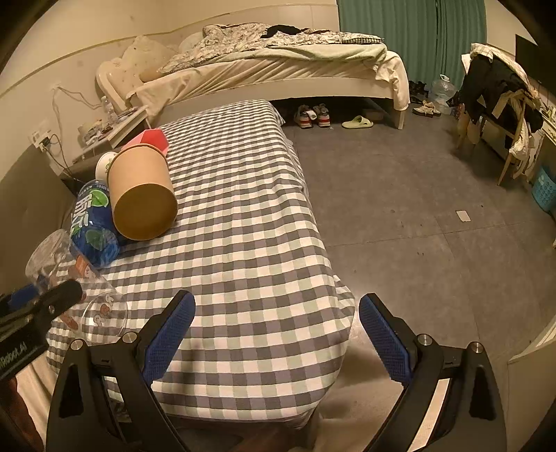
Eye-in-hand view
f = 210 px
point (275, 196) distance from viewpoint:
8.9in
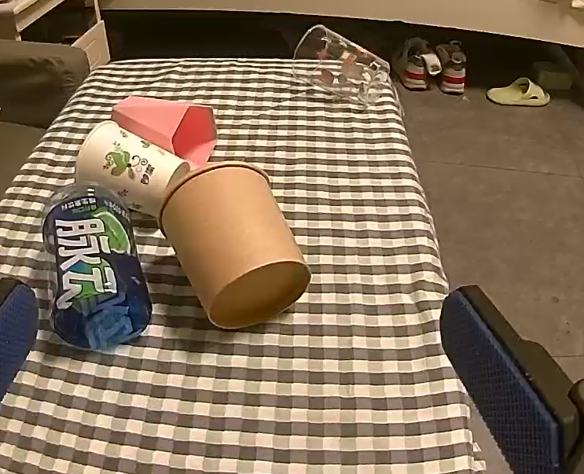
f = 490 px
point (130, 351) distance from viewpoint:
12.6in
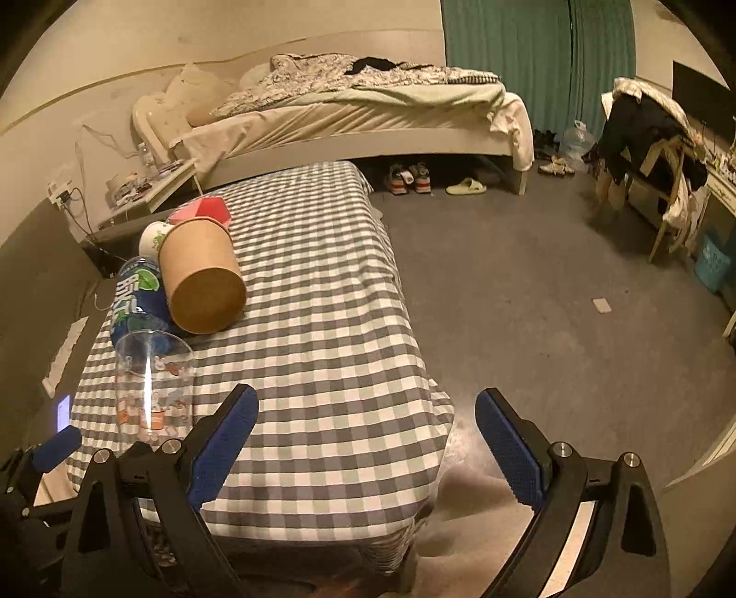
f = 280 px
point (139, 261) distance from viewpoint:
9.1in
